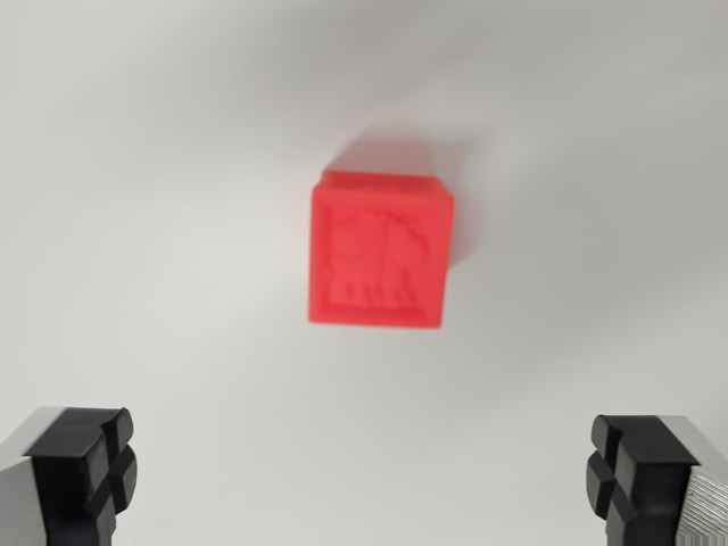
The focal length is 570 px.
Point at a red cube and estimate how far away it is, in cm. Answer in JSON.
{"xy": [380, 226], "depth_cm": 22.0}
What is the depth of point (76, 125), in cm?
25.8
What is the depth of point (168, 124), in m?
0.257
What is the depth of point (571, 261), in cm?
27.3
